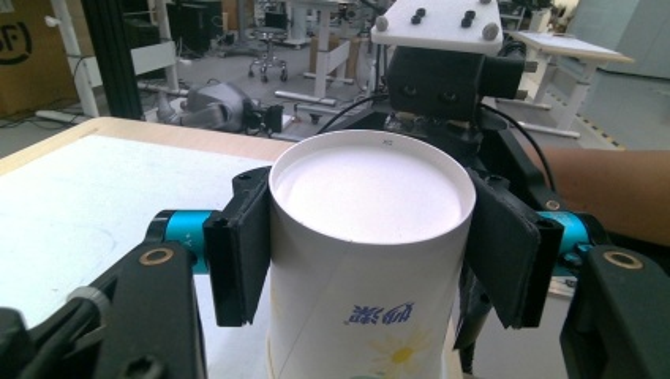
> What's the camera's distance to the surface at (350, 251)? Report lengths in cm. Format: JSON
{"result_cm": 7.8}
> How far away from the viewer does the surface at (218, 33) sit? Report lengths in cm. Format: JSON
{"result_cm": 436.4}
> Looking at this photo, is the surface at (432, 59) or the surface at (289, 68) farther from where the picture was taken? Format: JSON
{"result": "surface at (289, 68)"}
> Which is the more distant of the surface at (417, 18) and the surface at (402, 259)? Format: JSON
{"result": "surface at (417, 18)"}
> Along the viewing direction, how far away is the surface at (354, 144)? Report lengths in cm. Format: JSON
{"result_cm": 12.3}
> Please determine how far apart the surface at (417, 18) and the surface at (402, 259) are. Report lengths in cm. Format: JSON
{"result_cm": 11.5}
